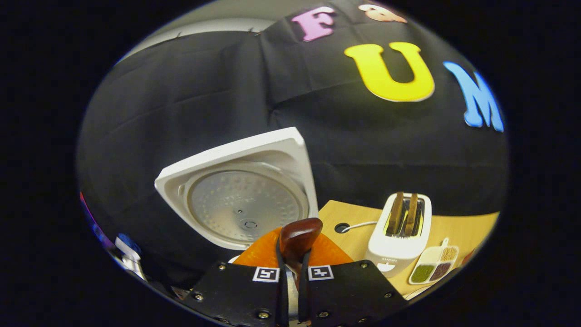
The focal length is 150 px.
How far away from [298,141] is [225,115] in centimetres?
75.7

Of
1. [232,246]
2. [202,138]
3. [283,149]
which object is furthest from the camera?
[202,138]

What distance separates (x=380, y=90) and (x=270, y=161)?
476mm

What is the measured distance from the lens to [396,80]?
0.317 meters

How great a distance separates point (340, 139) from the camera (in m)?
0.564

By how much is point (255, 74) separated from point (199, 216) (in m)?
0.742

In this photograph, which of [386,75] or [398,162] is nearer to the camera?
[386,75]

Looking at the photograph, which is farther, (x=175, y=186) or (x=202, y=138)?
(x=202, y=138)

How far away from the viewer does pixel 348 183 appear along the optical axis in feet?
2.024

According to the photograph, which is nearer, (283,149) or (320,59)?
(283,149)

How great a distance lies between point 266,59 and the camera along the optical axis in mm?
539

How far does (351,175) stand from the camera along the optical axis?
60.1 cm

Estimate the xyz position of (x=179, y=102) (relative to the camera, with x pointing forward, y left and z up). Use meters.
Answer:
(0.563, 0.646, 0.418)

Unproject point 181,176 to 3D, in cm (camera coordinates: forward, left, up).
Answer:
(12.7, 12.2, -1.2)

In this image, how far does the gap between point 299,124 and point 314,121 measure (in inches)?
2.70

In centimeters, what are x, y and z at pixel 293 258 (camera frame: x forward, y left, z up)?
(8.7, -0.2, -7.6)

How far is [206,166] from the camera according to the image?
124 millimetres

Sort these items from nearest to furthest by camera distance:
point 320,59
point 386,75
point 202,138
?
point 386,75 → point 320,59 → point 202,138

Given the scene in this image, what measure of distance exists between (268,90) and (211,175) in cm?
63.7

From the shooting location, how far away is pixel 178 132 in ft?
2.025

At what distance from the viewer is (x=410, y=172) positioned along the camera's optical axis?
0.464 m

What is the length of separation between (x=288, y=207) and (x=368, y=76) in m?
0.525

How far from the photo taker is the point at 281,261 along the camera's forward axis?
7.8 centimetres
